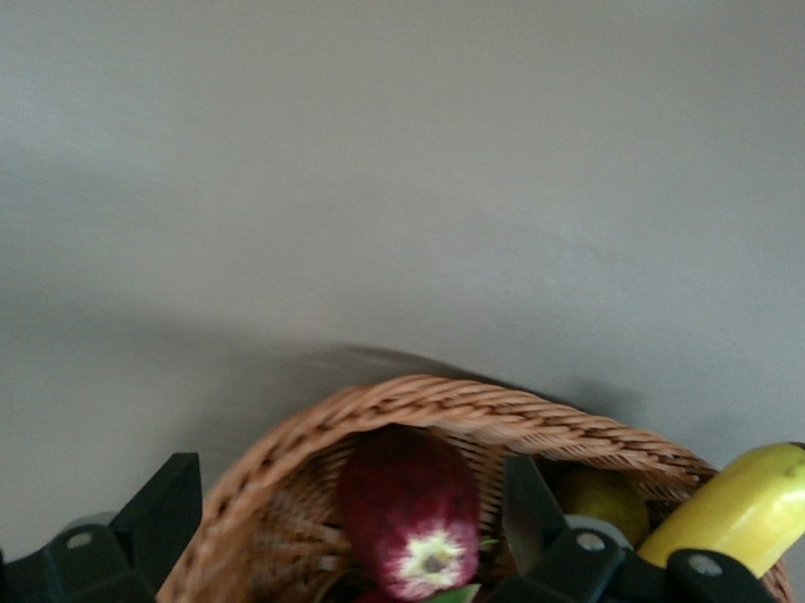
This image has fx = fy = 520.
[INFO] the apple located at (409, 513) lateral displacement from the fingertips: right: 0.8 inches
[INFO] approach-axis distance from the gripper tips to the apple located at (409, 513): 2.3 inches
